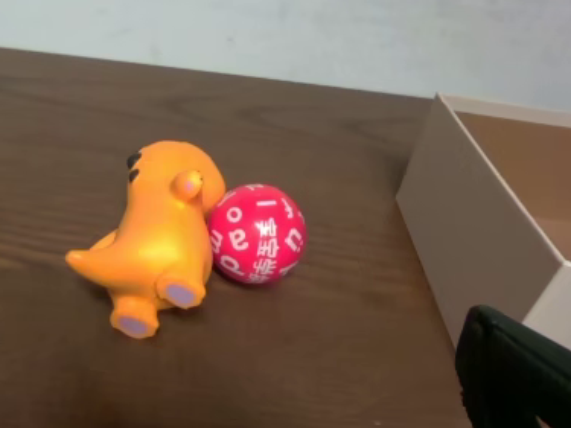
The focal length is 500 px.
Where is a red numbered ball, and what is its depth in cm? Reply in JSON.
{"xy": [258, 224], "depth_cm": 29.2}
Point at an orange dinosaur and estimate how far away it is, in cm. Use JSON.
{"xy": [148, 262], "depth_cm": 25.3}
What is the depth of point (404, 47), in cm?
59.0
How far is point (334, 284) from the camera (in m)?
0.337
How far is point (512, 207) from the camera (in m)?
0.266
